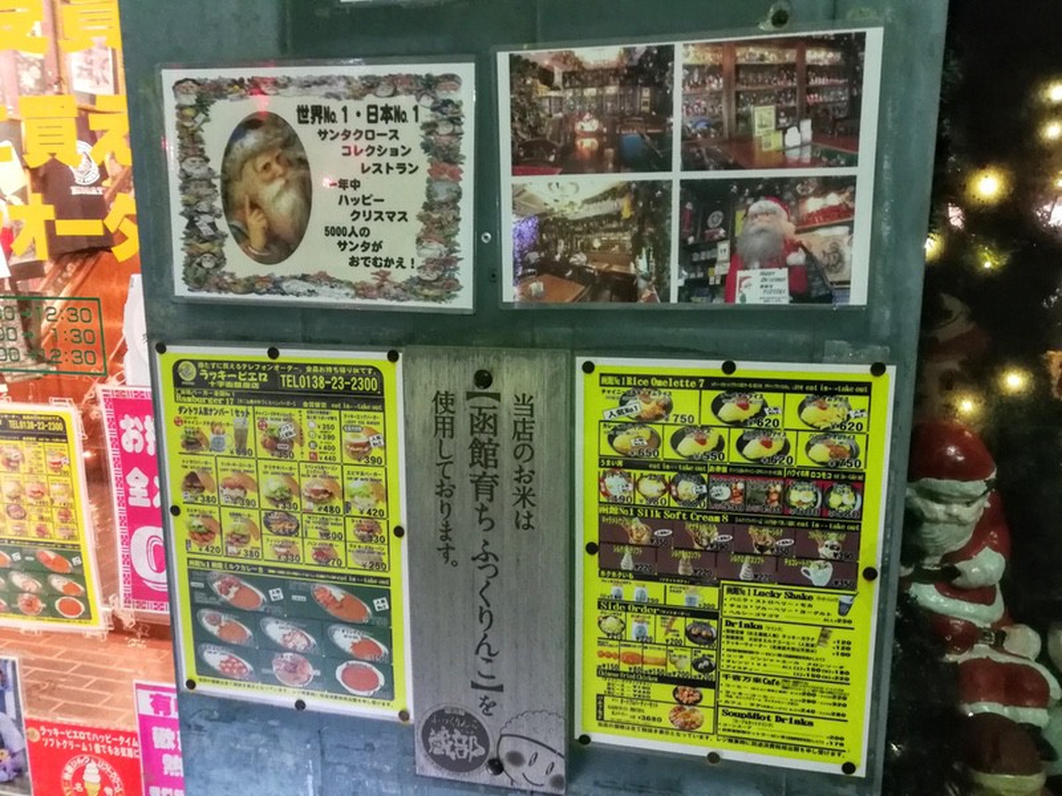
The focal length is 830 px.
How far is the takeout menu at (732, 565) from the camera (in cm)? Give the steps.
Endpoints: (732, 361), (732, 761)
Physical span ≈ 34.9 cm
Span in pixels = 761 − 361 = 400 px
Distance from the camera = focal length × physical span / span in pixels = 830 × 34.9 / 400 = 72.4 cm
